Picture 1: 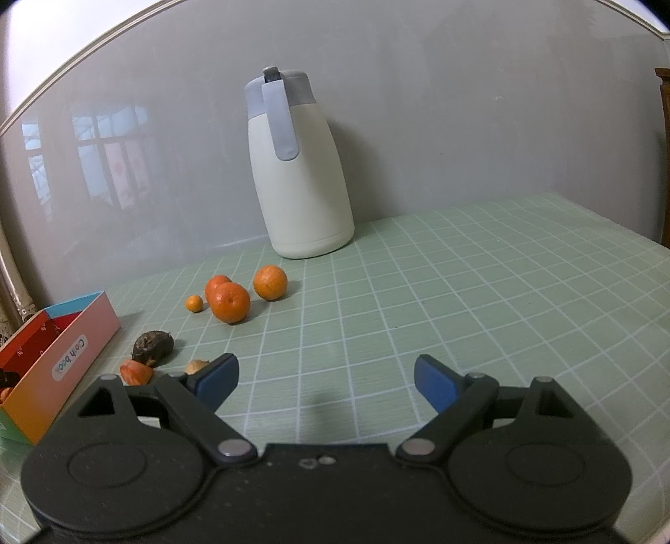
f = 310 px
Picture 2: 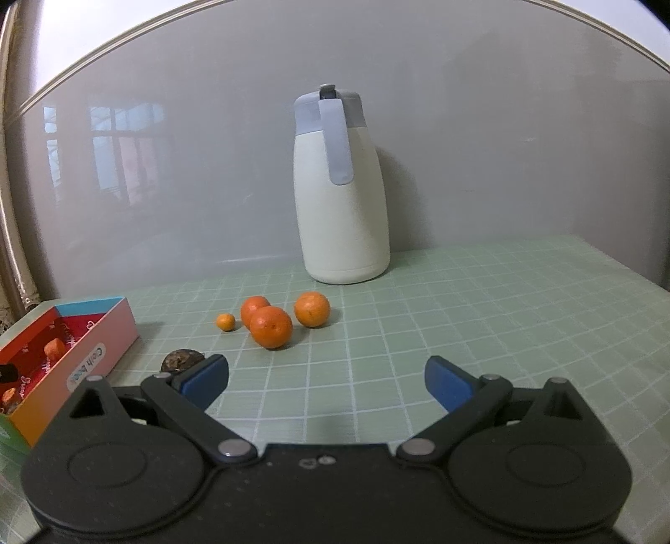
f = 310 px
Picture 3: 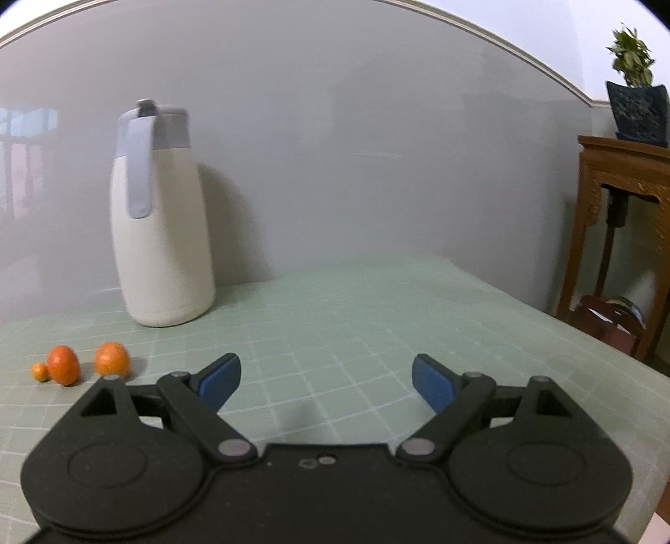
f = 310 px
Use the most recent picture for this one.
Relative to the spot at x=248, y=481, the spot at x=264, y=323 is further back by 30.8 centimeters.
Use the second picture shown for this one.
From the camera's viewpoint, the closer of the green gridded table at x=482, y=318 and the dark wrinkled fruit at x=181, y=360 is the dark wrinkled fruit.
